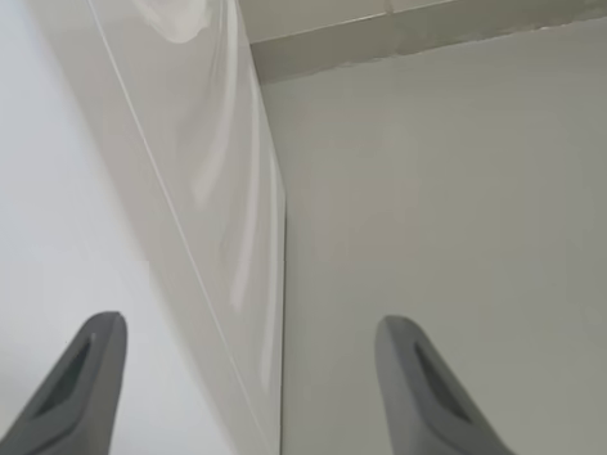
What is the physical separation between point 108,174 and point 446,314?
16.15 inches

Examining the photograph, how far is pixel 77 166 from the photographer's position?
237mm

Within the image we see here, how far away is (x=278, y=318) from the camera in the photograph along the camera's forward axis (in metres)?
0.58

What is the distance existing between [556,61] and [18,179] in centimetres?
78.3

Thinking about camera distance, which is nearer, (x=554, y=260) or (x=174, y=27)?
(x=174, y=27)

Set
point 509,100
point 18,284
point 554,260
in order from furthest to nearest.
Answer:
point 509,100
point 554,260
point 18,284

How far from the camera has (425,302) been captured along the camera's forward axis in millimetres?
599

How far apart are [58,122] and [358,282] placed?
44.4cm

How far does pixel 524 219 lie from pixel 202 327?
1.382ft

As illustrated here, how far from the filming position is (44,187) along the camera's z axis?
243 mm

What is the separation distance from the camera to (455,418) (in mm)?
82

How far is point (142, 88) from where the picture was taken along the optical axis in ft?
0.96

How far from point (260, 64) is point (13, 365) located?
69.3cm

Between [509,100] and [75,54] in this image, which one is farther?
[509,100]

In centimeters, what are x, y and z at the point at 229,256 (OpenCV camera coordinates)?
(-5.0, 1.9, 42.3)

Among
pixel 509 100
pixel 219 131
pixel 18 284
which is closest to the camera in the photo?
pixel 18 284

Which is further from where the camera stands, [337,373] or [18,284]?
[337,373]

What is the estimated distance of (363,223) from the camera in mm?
698

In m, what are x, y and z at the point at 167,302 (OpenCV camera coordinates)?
(-0.064, 0.035, 0.293)

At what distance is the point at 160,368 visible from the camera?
0.32 m

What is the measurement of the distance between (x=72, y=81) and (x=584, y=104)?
2.283ft

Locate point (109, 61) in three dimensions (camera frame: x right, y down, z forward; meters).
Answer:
(-0.081, -0.069, 0.257)

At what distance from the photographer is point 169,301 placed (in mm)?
295
